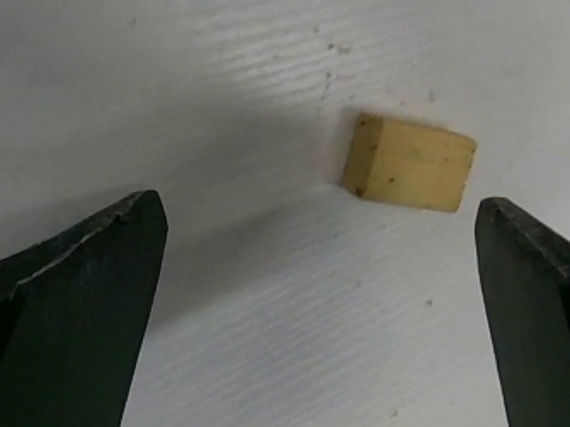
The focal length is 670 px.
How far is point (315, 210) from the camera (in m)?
0.179
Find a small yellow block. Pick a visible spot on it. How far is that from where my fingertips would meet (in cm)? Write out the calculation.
Where the fingertips would meet: at (316, 211), depth ≈ 14.9 cm
Small yellow block: at (400, 162), depth ≈ 17.4 cm
Forward = object depth − fingertip depth = 17.4 − 14.9 = 2.5 cm
Right of the fingertips ≈ 2.1 cm
Down from the fingertips ≈ -1.0 cm
Total distance = √(forward² + right² + down²) = √(2.5² + 2.1² + (-1.0)²) = 3.4 cm
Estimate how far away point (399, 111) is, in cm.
18.5
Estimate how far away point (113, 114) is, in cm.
14.8
